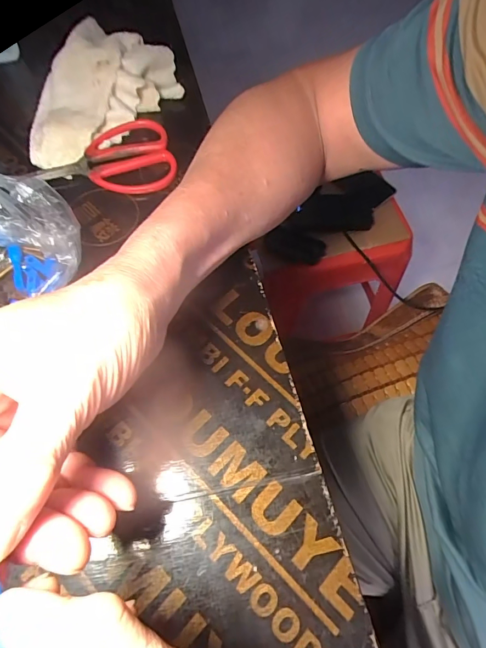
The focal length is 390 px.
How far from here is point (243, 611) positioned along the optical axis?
0.223m

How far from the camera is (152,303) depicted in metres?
0.192

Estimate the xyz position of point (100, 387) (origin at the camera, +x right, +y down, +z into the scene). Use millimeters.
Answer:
(-59, 26, 164)

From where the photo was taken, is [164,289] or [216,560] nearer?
[164,289]

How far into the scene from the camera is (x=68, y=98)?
37.8 centimetres

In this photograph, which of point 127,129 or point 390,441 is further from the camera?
point 390,441

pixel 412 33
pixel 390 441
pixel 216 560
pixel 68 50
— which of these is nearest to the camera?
pixel 216 560

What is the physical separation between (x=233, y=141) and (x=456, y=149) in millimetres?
159

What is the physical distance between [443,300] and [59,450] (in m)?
0.730

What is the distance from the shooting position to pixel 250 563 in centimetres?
23.3

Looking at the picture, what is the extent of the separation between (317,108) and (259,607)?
349 mm

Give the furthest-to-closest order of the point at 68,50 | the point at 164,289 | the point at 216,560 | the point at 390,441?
1. the point at 390,441
2. the point at 68,50
3. the point at 216,560
4. the point at 164,289

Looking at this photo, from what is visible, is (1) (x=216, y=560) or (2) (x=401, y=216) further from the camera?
(2) (x=401, y=216)

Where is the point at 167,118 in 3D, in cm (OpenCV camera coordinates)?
(-8.1, -22.0, 42.0)

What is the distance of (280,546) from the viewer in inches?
9.36

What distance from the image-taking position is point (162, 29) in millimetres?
478

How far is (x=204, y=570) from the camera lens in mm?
231

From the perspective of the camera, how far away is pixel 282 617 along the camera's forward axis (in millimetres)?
221

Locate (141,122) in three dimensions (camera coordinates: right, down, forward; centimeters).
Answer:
(-9.8, -19.5, 38.0)

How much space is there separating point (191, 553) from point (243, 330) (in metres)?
0.151

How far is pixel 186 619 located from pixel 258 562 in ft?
0.159

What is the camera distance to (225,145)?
28.4 centimetres

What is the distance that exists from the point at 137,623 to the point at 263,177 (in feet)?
0.858
